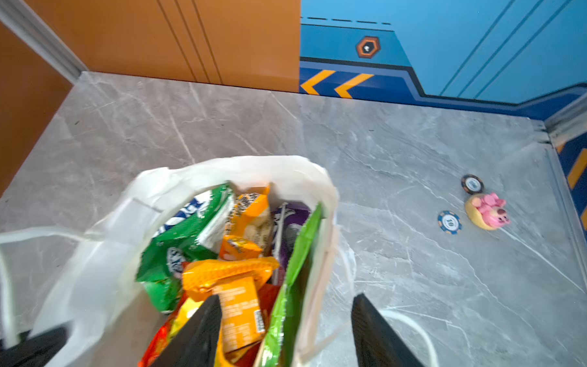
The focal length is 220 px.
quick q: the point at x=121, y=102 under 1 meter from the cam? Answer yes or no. Yes
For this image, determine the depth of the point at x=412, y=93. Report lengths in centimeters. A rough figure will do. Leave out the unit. 52
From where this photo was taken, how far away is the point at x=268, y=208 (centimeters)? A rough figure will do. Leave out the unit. 21
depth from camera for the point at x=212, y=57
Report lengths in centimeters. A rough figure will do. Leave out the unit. 50
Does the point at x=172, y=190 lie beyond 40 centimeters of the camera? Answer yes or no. No
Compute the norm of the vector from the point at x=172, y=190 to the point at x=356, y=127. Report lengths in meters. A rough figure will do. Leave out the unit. 0.41
